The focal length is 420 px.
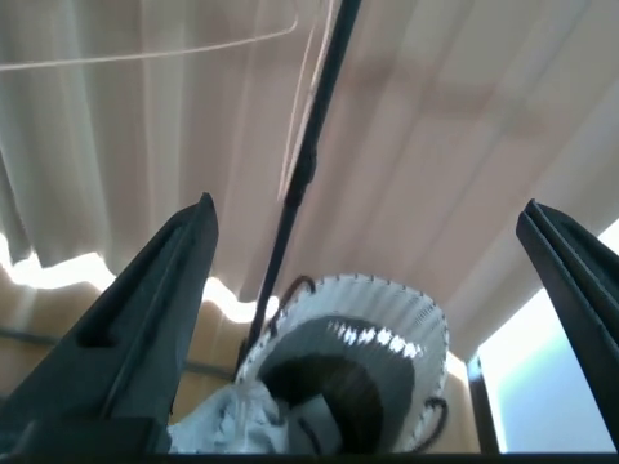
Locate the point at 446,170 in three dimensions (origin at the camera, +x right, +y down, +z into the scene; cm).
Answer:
(30.8, -13.7, 91.9)

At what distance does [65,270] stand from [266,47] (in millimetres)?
811

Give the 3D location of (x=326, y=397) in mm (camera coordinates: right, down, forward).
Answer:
(46, 422, 1065)

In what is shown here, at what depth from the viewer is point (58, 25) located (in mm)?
691

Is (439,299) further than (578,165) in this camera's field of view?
Yes

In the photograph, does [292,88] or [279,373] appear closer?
[292,88]

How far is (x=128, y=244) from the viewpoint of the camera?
3.520ft

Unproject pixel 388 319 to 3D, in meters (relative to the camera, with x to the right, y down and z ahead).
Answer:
(0.178, 0.194, 0.923)

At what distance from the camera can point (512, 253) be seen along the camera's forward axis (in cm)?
100.7

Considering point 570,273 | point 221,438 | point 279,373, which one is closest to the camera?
point 570,273

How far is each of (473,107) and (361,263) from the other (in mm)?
509

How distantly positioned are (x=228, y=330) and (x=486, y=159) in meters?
0.782

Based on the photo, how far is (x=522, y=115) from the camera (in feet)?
2.664

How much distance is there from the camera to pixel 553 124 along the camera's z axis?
81.6 centimetres

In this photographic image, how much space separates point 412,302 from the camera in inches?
35.43

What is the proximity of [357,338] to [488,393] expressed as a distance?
1.526ft

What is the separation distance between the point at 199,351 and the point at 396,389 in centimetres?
51.2

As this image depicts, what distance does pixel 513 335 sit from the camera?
3.571ft

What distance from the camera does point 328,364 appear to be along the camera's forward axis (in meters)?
1.041

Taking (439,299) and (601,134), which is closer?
(601,134)

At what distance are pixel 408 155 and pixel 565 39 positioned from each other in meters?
0.351

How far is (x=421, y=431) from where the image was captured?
2.185 feet

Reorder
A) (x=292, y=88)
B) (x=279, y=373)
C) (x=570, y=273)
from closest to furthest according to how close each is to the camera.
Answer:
(x=570, y=273) → (x=292, y=88) → (x=279, y=373)
